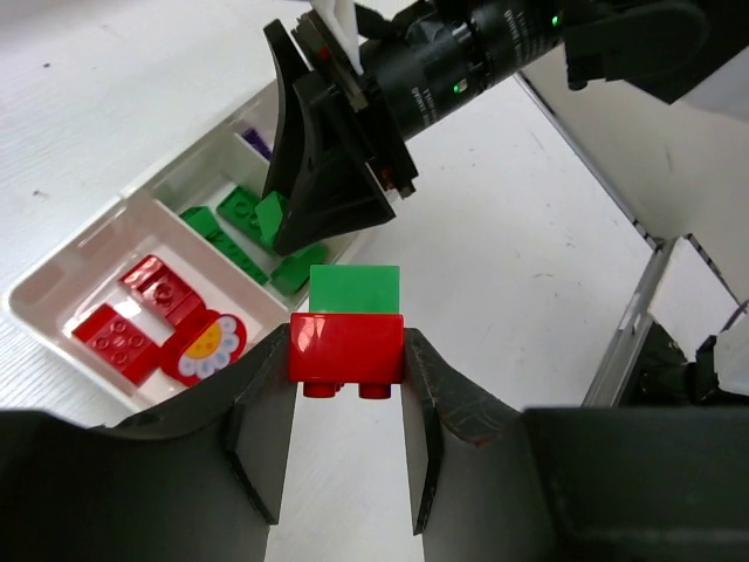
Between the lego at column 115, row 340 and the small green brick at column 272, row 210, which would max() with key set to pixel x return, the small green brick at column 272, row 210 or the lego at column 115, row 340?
the small green brick
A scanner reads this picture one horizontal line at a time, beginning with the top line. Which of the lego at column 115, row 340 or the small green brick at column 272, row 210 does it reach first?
the small green brick
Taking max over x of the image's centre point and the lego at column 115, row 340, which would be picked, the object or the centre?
the centre
